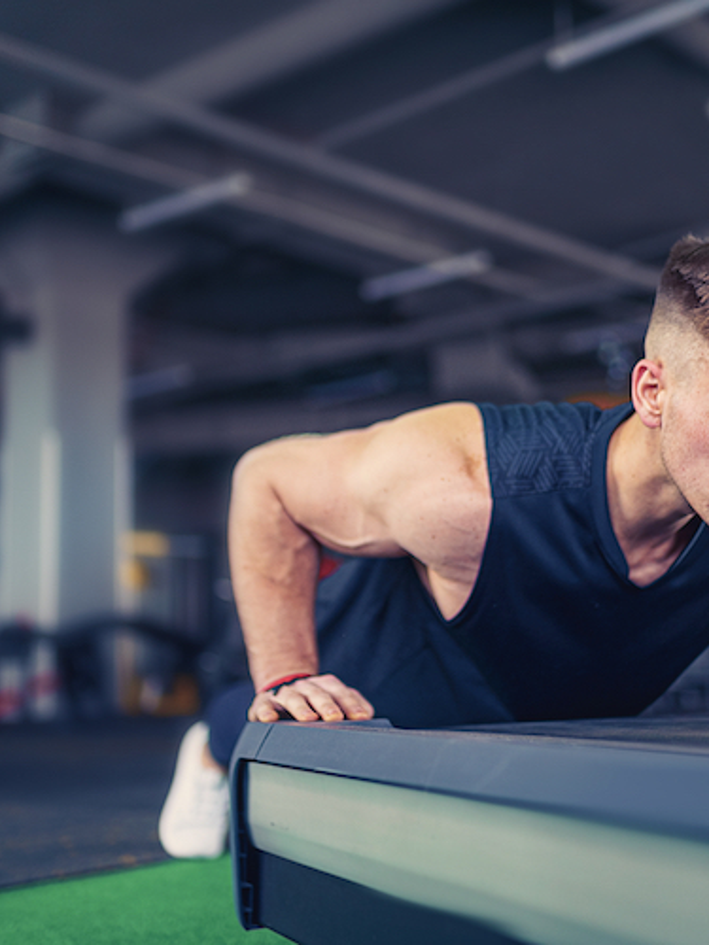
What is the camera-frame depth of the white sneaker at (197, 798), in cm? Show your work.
Edges: (197, 721), (194, 859)
True span parallel to the image plane ~ 21.7 cm
Span in the image = sqrt((197 - 194)**2 + (859 - 721)**2) = 138 px
Focal length ~ 1020 px
Distance = focal length * true span / span in the image = 1020 * 21.7 / 138 = 160.4 cm
